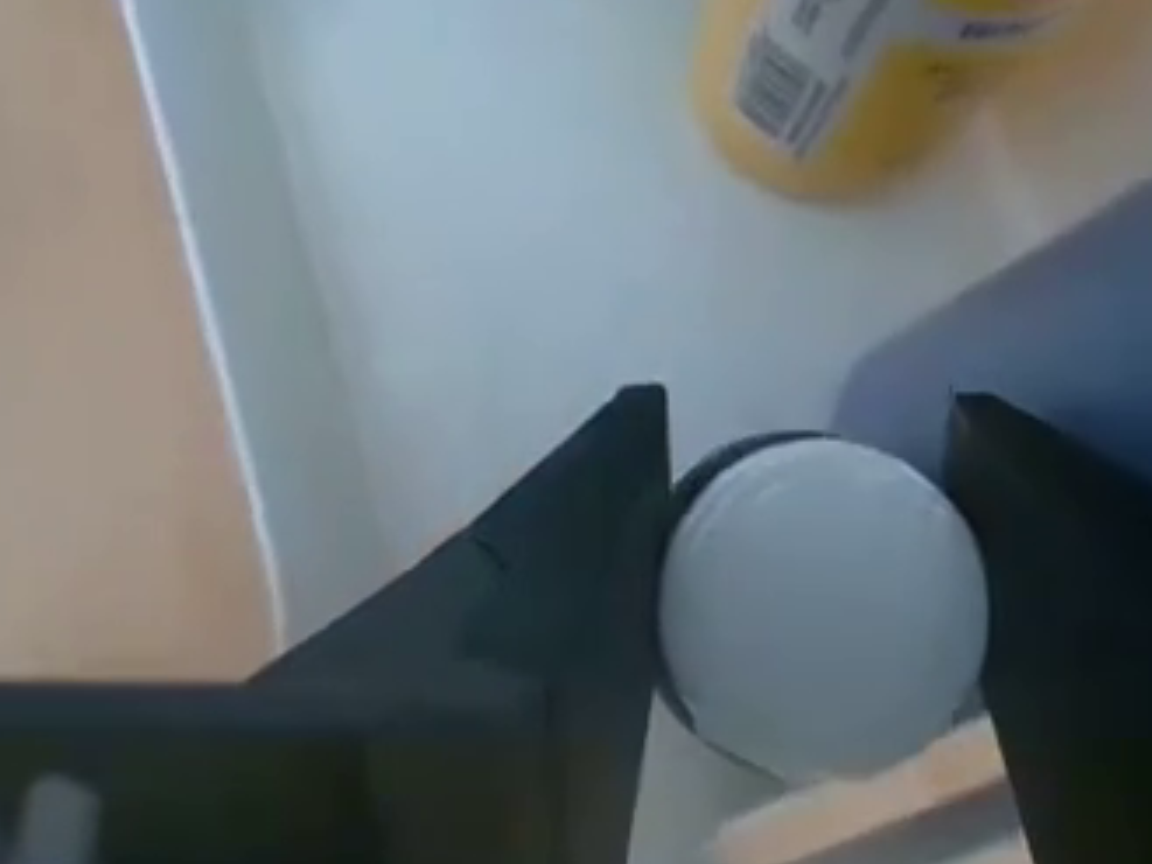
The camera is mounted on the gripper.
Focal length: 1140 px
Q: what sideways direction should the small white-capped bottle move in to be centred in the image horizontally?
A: left
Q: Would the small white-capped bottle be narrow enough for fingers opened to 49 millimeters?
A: Yes
